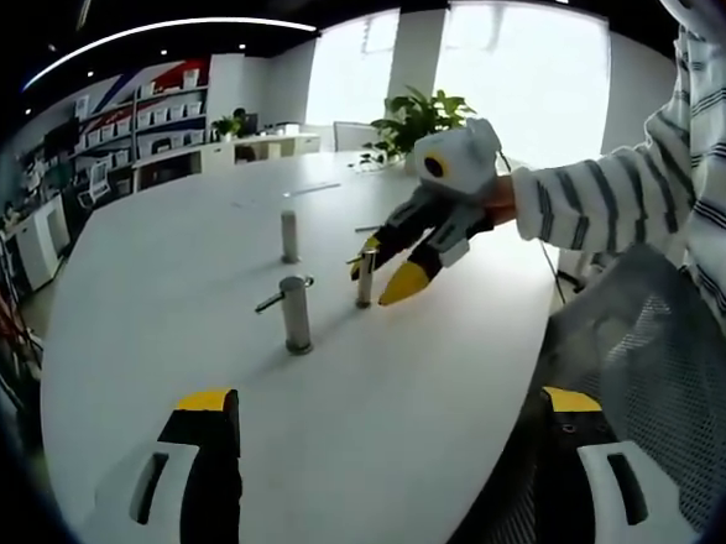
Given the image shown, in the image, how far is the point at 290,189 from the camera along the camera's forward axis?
0.634 meters

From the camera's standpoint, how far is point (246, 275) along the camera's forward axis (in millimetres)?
304

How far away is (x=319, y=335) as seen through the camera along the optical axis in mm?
232

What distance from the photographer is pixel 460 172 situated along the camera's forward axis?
213mm

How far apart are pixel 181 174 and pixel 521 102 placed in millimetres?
5059

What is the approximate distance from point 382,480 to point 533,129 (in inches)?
103.77

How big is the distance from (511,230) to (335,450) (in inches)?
22.49

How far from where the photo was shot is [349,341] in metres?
0.228

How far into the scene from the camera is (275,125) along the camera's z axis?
340.2 cm

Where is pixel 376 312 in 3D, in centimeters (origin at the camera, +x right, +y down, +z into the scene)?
(1.4, 4.1, 26.6)

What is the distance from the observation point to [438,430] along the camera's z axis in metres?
0.157

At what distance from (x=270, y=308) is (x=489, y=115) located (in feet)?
8.701

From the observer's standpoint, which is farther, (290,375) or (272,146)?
(272,146)

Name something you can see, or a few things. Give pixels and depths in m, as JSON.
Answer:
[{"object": "leafy plant", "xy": [421, 114], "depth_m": 0.839}]

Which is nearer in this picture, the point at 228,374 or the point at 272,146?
the point at 228,374

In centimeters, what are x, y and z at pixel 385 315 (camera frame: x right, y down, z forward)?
(2.2, 4.4, 26.2)

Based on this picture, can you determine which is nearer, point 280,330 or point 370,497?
point 370,497

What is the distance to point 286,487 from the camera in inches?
4.55
